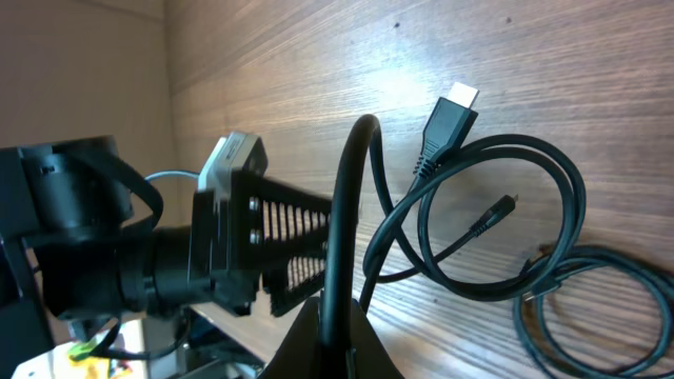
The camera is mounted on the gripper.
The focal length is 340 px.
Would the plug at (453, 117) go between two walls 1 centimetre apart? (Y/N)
N
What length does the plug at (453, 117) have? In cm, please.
Approximately 5.0 centimetres
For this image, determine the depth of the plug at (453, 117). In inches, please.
Approximately 6.6 inches
